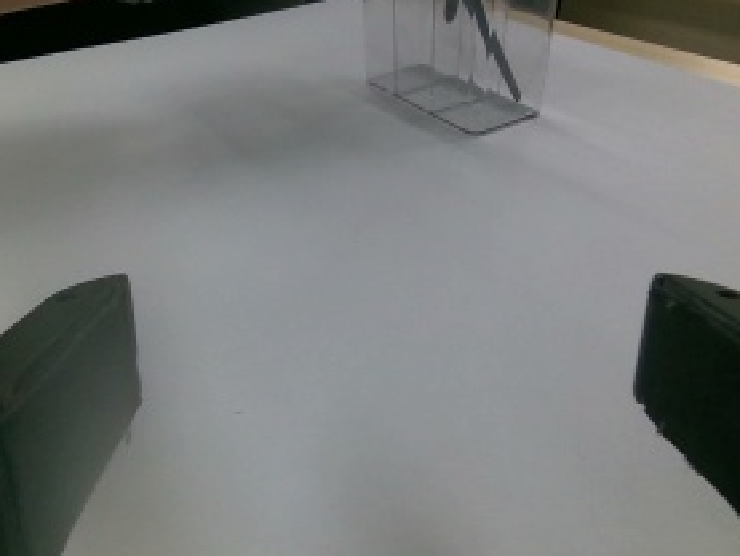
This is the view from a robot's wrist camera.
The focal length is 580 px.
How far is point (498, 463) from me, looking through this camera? 18.1 cm
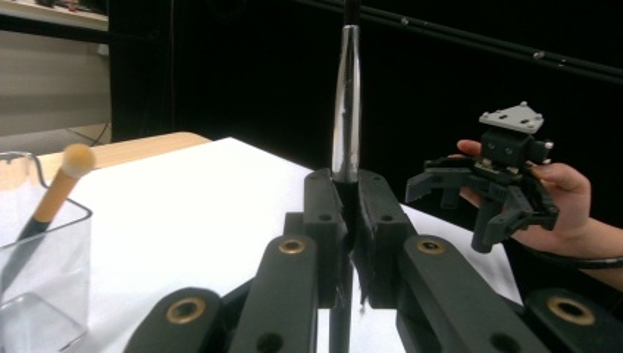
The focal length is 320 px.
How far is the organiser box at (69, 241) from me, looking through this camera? 15.9 cm
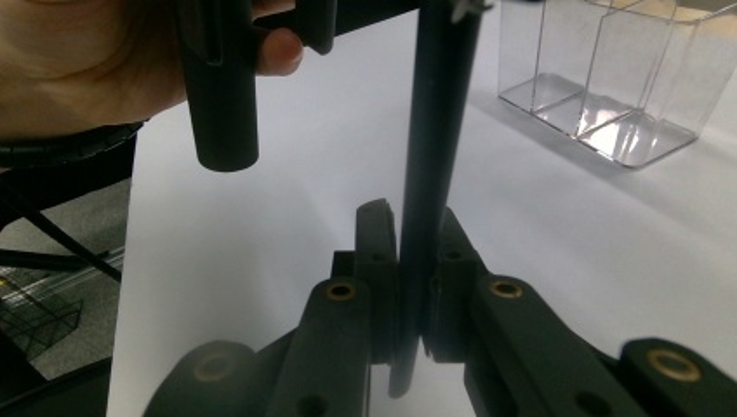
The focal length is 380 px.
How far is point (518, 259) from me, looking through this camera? 19.3 cm
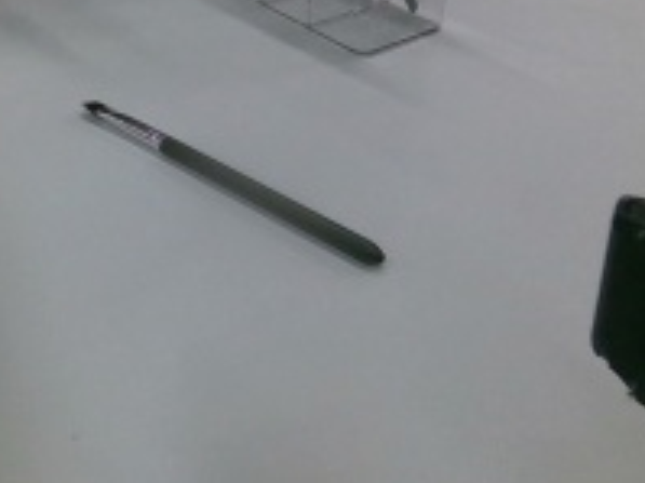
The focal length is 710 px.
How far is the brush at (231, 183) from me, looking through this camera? 25.6 cm
